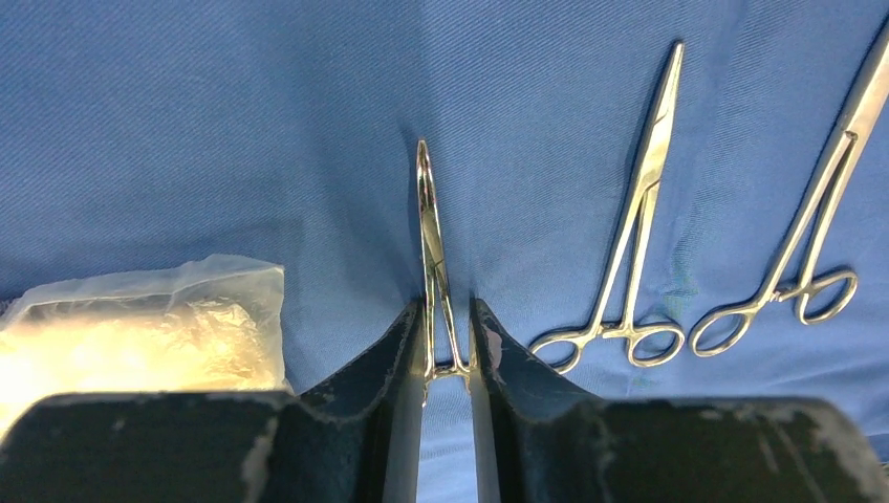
Exercise: find the lateral displacement from the fingertips to the instrument at [640, 203].
=> Probably 56 mm right.
Depth of the instrument at [640, 203] from the viewer?
=> The depth is 130 mm.
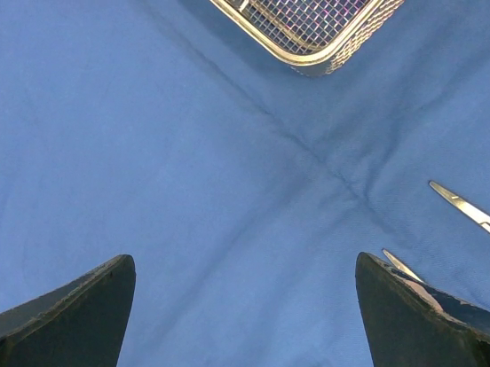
Exercise: find the lateral displacement from the fingertips to the blue cloth at [113, 133].
=> Probably 119 mm left.
Depth of the blue cloth at [113, 133] from the viewer?
=> The depth is 345 mm.
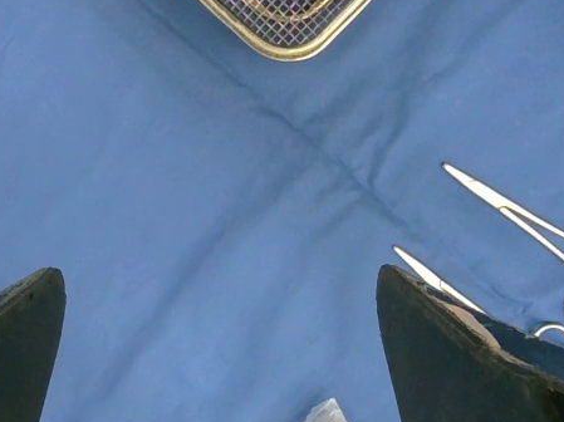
Exercise: find the lateral displacement from the fingertips to the instrument at [510, 209].
=> Probably 176 mm right.
Depth of the instrument at [510, 209] from the viewer?
=> The depth is 327 mm.
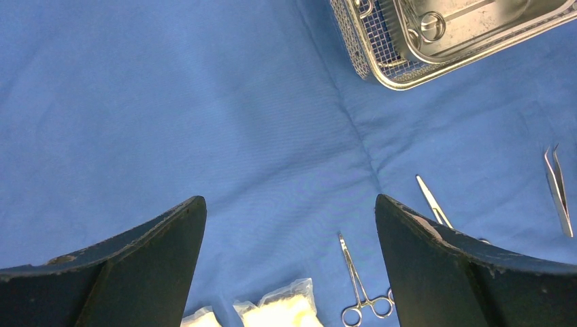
Exercise: find the lateral displacement from the fingertips to the instrument at [369, 302].
=> Probably 93 mm right.
Depth of the tweezers at [554, 173] from the viewer?
=> The depth is 328 mm.
